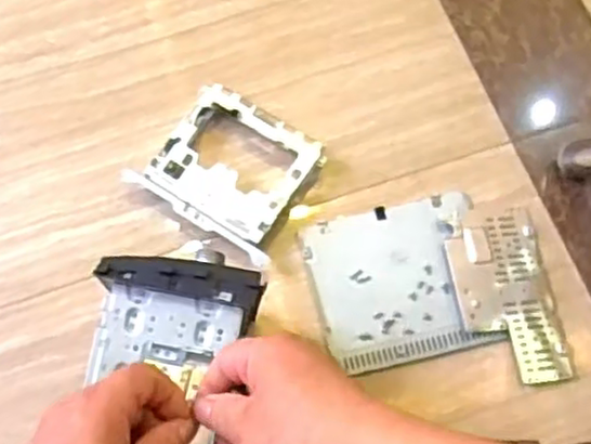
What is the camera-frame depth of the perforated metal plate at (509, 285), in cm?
73.4
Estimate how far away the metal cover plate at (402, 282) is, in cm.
75.4
